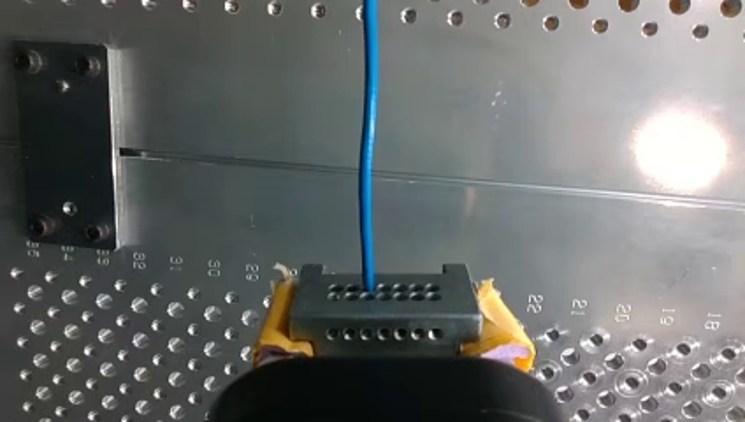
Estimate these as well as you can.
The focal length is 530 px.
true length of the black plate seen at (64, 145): 98 mm
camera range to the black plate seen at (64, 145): 261 mm
